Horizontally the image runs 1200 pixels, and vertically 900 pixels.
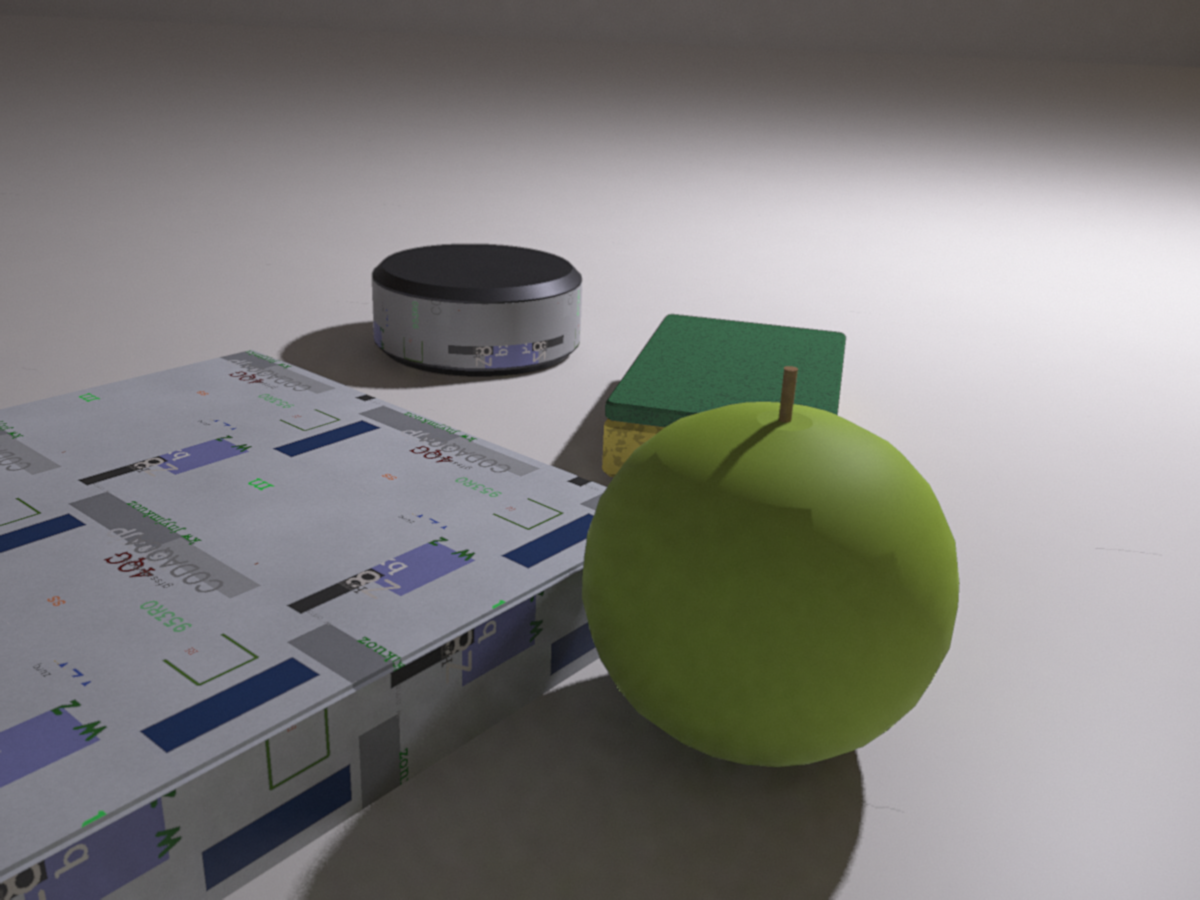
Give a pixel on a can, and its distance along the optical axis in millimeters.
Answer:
(476, 309), 407 millimeters

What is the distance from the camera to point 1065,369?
1.523 feet

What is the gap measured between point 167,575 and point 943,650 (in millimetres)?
152

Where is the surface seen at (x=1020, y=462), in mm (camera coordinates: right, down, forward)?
(141, 4, 367)

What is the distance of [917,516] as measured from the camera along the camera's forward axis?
0.193 meters

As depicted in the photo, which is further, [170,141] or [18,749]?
[170,141]

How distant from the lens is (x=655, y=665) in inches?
7.54

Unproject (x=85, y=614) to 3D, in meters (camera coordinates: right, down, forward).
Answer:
(-0.097, 0.031, 0.206)

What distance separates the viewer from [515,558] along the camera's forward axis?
23.3cm

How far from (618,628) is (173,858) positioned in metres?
0.081

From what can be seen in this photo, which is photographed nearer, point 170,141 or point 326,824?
point 326,824

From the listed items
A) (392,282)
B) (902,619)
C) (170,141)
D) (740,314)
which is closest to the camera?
(902,619)

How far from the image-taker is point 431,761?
21.1cm

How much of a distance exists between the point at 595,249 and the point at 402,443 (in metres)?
0.370

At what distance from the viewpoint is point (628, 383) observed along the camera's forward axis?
0.346 metres

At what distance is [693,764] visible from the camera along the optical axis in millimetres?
215

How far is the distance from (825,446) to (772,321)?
0.325 meters

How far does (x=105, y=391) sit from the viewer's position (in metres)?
0.314
